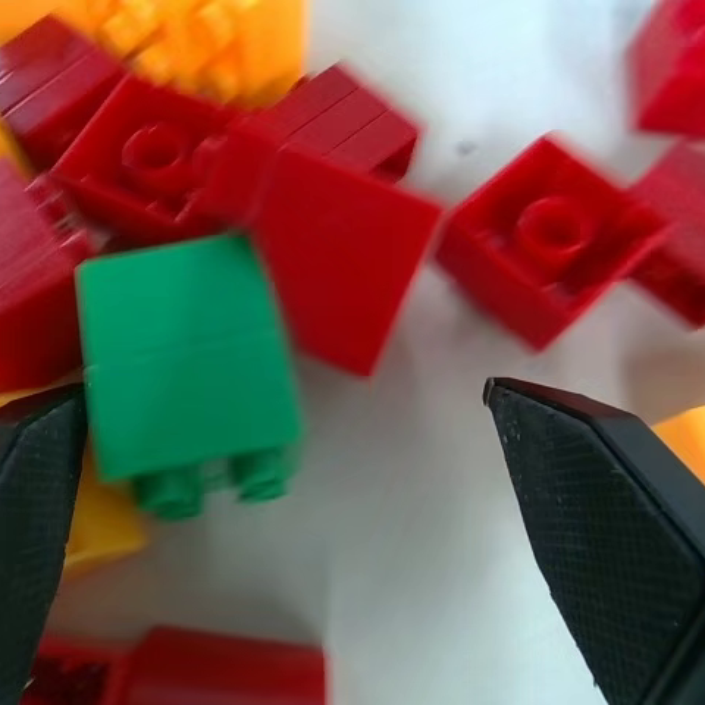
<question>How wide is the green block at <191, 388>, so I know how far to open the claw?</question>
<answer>3.2cm</answer>
